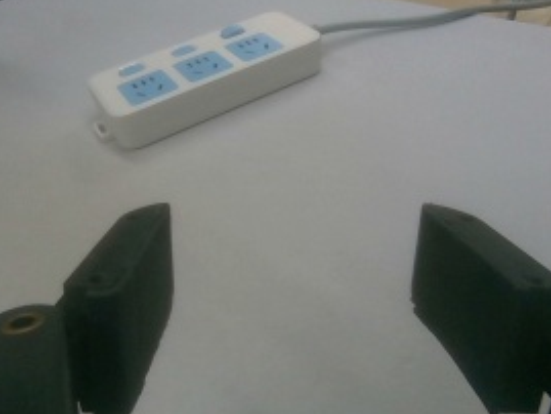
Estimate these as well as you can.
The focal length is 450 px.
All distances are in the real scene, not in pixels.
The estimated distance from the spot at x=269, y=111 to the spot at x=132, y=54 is 16.4 cm.
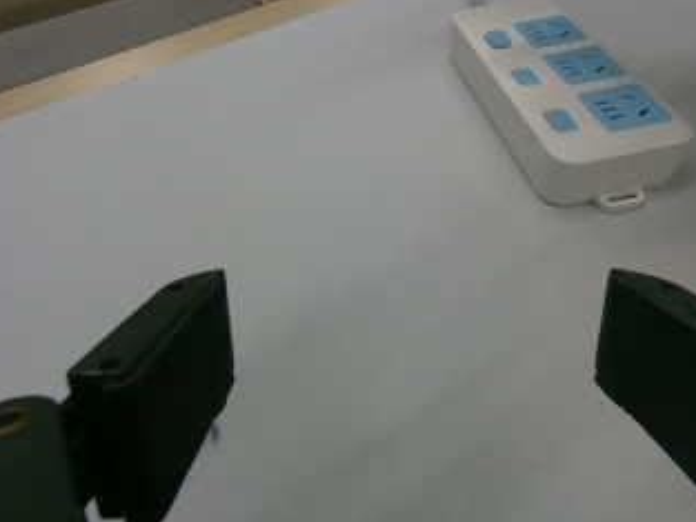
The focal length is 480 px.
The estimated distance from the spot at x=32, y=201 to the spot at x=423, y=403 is 24.5 cm.
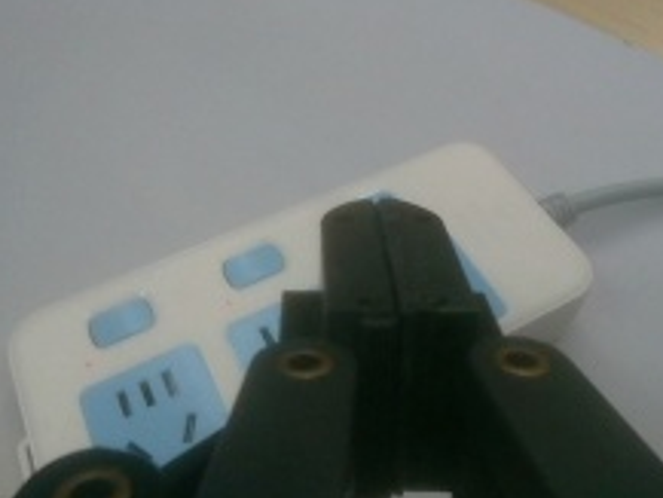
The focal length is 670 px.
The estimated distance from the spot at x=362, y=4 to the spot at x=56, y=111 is 15.3 cm.
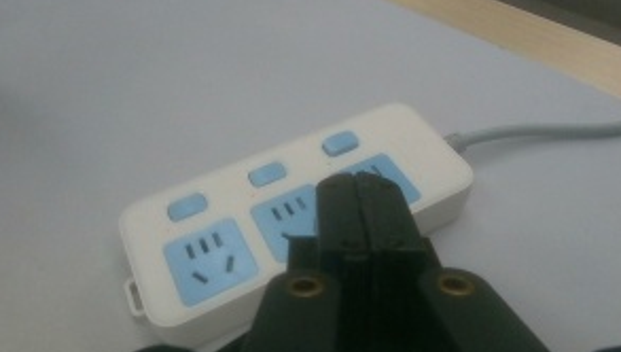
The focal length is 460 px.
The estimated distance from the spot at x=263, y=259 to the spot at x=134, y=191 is 10.6 cm.
